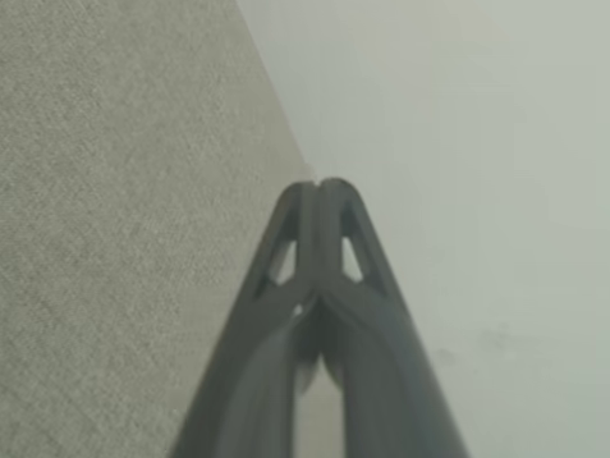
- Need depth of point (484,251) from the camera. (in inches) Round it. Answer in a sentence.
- Point (484,251) is at a depth of 32 inches.
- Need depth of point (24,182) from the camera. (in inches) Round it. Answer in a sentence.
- Point (24,182) is at a depth of 8 inches.
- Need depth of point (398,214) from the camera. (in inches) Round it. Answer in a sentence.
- Point (398,214) is at a depth of 31 inches.
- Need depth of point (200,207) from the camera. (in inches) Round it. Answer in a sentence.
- Point (200,207) is at a depth of 12 inches.
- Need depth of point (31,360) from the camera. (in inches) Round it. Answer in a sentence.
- Point (31,360) is at a depth of 8 inches.
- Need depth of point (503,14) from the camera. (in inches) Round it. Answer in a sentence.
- Point (503,14) is at a depth of 23 inches.
